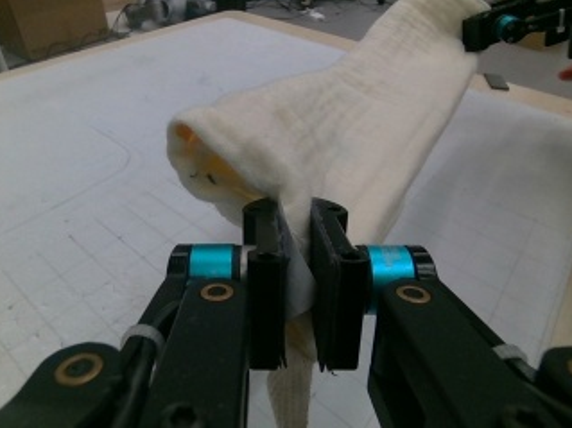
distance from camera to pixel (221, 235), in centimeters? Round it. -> roughly 24 centimeters
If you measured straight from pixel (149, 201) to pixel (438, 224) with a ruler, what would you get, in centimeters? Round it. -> roughly 19 centimeters
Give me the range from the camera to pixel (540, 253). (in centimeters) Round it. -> roughly 25 centimeters
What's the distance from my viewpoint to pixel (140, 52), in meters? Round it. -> roughly 0.46 meters
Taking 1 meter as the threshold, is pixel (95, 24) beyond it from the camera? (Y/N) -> Y
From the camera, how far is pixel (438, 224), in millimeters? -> roughly 267 millimeters
